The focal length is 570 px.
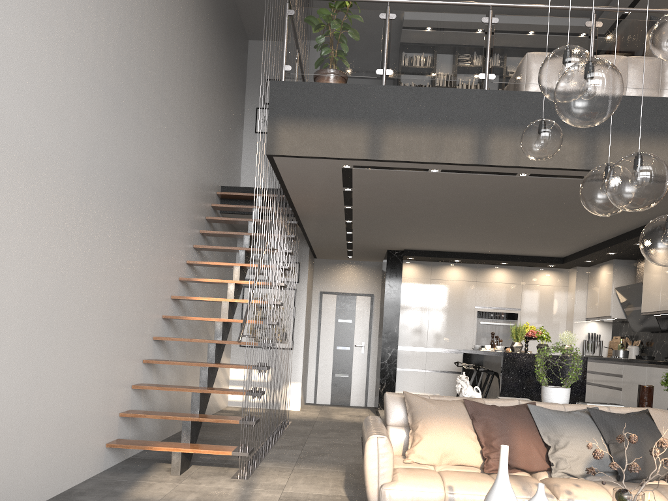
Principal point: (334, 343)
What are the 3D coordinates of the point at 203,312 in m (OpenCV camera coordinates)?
(-1.70, -0.41, 7.48)

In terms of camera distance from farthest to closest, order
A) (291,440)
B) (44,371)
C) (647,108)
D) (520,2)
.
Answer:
(520,2), (291,440), (647,108), (44,371)

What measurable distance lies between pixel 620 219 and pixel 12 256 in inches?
227

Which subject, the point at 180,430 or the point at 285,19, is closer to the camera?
the point at 285,19

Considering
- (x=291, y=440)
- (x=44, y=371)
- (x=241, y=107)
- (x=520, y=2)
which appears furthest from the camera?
(x=241, y=107)

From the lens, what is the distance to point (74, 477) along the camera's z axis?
4.17m

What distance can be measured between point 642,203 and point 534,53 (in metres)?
2.96

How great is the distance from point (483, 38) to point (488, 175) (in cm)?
108

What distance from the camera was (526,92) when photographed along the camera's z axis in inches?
179

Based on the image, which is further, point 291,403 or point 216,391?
point 291,403

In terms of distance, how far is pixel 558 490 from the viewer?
338 centimetres

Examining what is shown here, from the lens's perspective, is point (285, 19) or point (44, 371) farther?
point (285, 19)

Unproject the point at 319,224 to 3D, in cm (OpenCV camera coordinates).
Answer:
(-18, -152, 729)

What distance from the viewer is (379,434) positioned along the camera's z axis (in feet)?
11.3

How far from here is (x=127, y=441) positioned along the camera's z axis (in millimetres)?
4823

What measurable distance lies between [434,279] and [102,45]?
6.18 meters

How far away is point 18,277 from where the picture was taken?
334 cm

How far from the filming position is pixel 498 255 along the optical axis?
881 cm

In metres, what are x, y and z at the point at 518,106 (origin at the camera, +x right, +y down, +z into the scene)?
(1.47, -1.89, 4.56)

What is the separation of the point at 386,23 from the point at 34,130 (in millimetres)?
2881

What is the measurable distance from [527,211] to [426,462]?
3.42 meters

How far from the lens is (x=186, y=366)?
22.4 ft

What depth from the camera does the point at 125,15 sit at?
4.58m
